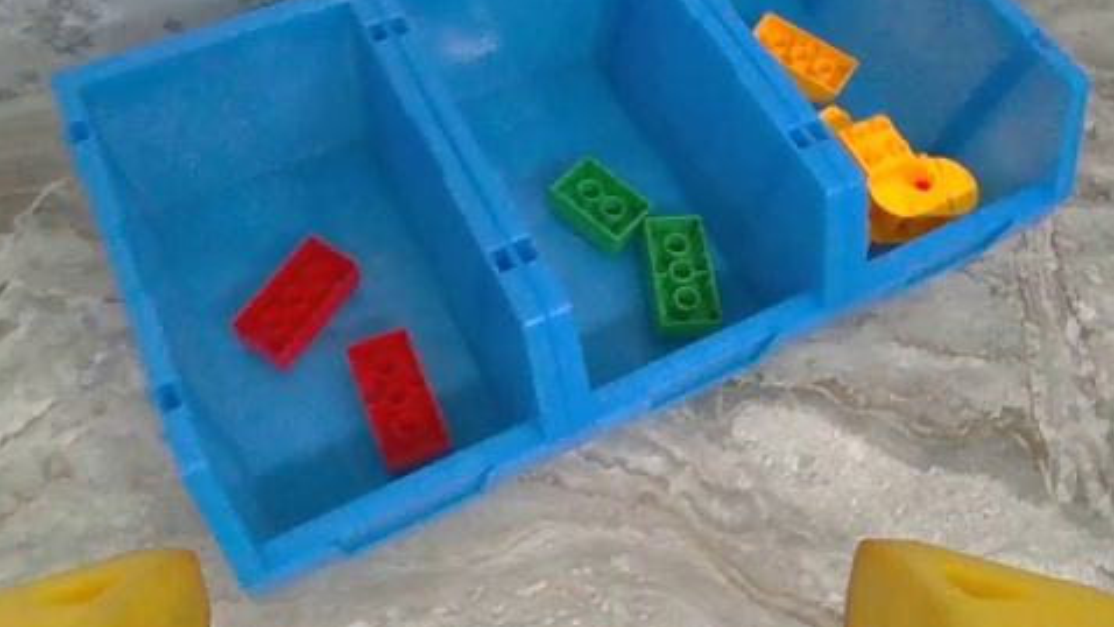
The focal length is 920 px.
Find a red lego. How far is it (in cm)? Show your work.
Location: (315, 280)
Edge pixels: (255, 351), (337, 252)
Span in pixels = √((337 - 255)² + (351 - 252)²) = 129 px
Real span ≈ 6.5 cm
Distance = focal length · real span / span in pixels = 920 · 6.5 / 129 = 46.4 cm
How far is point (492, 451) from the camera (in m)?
0.400
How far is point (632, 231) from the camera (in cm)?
51.0
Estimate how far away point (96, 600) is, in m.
0.078
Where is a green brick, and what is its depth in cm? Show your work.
Location: (595, 199)
Edge pixels: (564, 177), (632, 231)
Span in pixels = √((632 - 564)² + (231 - 177)²) = 87 px
Real span ≈ 4.8 cm
Distance = focal length · real span / span in pixels = 920 · 4.8 / 87 = 50.8 cm
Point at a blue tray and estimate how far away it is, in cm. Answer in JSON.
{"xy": [397, 113], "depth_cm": 44.2}
